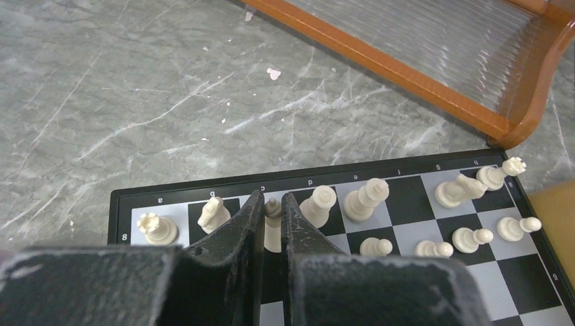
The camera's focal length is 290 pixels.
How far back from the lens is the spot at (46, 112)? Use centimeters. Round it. 21 centimeters.
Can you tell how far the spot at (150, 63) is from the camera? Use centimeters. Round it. 24 centimeters.
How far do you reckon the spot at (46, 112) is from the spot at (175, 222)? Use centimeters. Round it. 14 centimeters.
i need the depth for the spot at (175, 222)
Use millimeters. 175 millimeters.
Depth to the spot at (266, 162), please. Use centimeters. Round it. 22 centimeters.
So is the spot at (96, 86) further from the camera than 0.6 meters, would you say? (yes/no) No.
